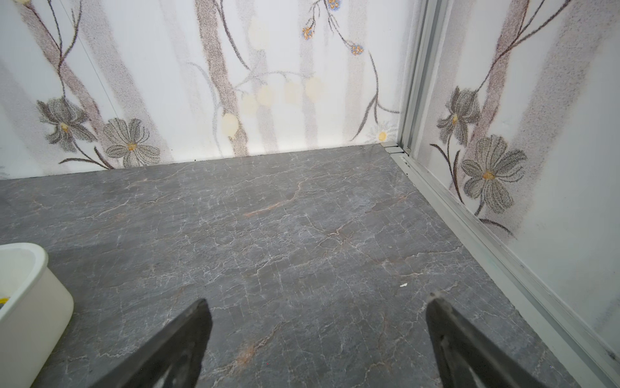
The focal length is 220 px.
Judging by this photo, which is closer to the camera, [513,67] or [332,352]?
[332,352]

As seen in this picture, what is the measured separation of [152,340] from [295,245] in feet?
0.635

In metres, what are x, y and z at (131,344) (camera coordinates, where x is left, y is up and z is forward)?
(0.159, -0.127, 0.190)

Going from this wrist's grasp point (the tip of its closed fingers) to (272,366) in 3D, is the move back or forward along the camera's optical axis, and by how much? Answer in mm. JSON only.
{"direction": "forward", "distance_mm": 81}

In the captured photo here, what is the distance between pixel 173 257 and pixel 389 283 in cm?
25.4

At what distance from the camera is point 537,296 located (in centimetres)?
23.1

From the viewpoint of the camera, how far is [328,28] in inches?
15.52

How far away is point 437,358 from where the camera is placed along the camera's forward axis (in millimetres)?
89

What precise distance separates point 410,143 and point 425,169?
0.078 meters

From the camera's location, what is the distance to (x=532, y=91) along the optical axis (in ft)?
0.850

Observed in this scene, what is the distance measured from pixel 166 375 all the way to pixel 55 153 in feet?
2.003

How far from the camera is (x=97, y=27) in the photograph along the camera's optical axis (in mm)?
357

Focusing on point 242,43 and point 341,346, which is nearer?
point 341,346

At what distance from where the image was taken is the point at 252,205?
33.9 centimetres

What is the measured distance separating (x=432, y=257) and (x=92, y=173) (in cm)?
63.1

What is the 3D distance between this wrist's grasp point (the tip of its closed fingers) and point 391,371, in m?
0.126

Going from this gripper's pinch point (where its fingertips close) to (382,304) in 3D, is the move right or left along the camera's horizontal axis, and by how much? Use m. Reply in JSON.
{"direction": "right", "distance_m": 0.065}

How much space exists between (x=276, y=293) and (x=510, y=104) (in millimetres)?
364

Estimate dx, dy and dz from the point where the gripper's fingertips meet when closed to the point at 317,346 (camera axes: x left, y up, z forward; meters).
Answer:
(-0.002, -0.075, 0.090)

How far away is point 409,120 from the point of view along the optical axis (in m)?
0.476

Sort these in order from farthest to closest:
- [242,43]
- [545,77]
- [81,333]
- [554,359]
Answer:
[242,43] > [545,77] > [81,333] > [554,359]

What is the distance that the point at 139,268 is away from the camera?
0.835 ft

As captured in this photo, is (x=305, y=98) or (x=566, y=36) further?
(x=305, y=98)

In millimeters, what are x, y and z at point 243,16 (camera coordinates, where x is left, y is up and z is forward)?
(121, 272, 373)

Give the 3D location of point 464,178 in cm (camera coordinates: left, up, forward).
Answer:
(-25.6, 1.5, 37.3)

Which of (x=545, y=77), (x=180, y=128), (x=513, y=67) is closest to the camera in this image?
(x=545, y=77)

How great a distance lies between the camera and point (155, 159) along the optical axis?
468mm
